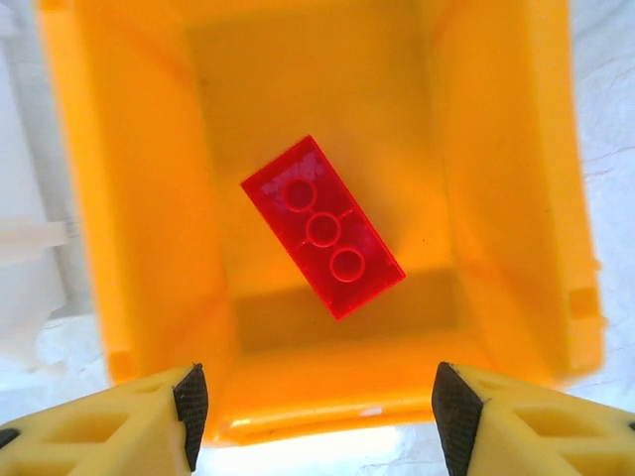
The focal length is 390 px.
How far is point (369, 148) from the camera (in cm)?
16.3
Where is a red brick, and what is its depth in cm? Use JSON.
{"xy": [321, 227], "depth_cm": 13.6}
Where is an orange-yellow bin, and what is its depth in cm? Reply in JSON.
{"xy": [496, 198], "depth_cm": 11.5}
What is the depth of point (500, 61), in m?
0.100
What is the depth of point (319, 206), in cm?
13.4
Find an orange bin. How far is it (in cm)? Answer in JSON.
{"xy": [139, 198], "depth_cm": 10.3}
